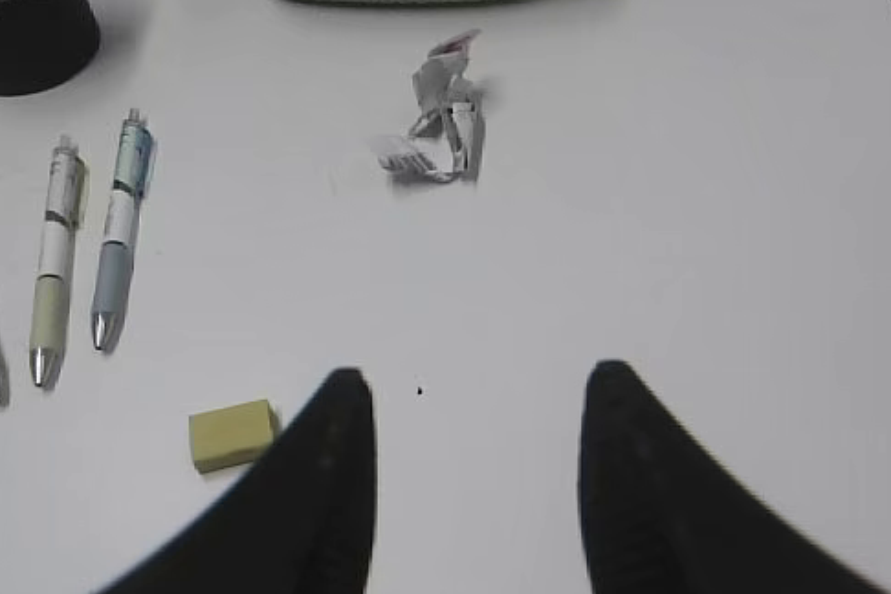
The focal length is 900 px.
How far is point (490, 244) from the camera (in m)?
0.423
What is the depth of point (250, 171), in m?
0.453
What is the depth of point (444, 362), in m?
0.386
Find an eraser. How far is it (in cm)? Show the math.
Pixel: (233, 435)
Edges: (190, 446), (271, 428)
Size in the image = √((271 - 190)² + (446 - 428)²) = 83 px
True size ≈ 3.1 cm
Depth = focal length · true size / size in the image = 900 · 3.1 / 83 = 33.6 cm
